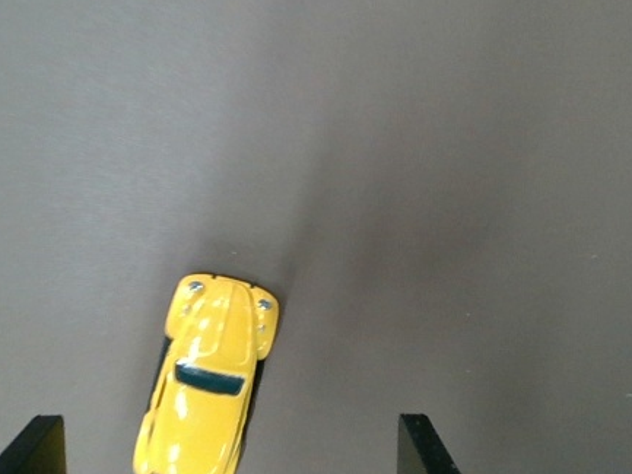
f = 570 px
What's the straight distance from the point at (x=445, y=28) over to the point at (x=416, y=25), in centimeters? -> 1.3 cm.
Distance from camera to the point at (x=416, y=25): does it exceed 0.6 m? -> No.
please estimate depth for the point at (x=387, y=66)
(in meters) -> 0.255 m.
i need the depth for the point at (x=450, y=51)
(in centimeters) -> 25.7 cm.
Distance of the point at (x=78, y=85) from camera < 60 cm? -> Yes.
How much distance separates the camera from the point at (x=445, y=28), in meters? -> 0.255 m.
